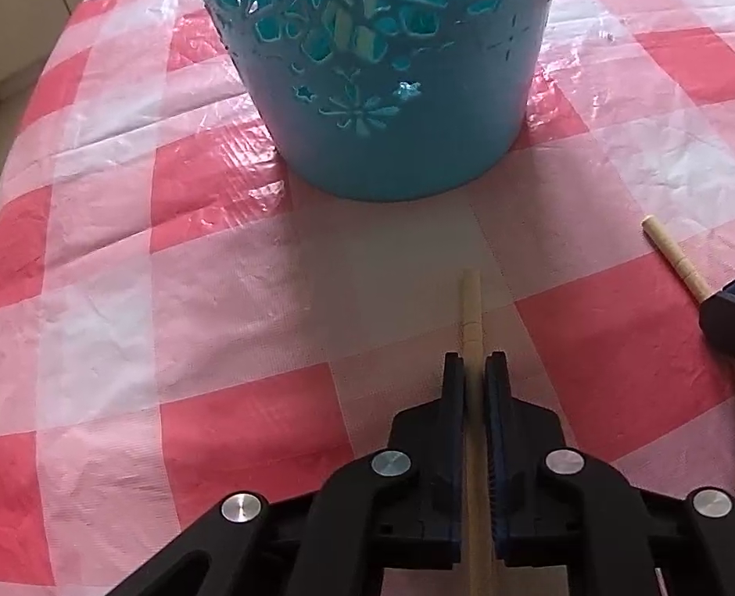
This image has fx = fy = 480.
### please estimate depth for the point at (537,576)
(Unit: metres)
0.102 metres

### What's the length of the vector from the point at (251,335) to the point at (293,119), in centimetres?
6.4 centimetres

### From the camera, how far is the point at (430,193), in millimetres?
155 millimetres

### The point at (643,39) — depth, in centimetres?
17.8 centimetres

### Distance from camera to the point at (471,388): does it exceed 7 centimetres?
yes

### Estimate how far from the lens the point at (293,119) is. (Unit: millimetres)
131 millimetres

